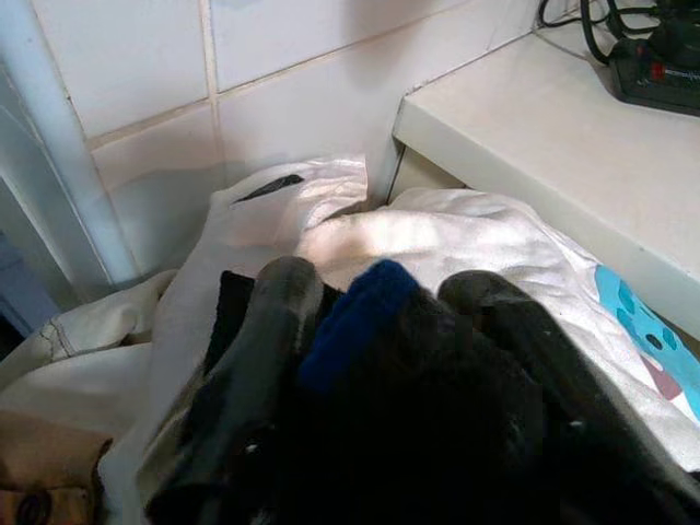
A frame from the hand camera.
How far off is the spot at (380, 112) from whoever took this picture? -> 32.9cm
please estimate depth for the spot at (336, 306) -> 6.7cm
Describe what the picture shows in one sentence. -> A dark gripper holds something blue and black above a pile of mostly white fabric, next to a tiled wall and a pale surface with a black device and cables on it.
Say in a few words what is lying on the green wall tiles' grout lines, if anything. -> The tiles are white, not green.
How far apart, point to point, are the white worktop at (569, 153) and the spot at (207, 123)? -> 25.5cm
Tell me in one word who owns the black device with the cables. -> Unknown
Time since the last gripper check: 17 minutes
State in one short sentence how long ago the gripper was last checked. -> The gripper was last checked 17 minutes ago.
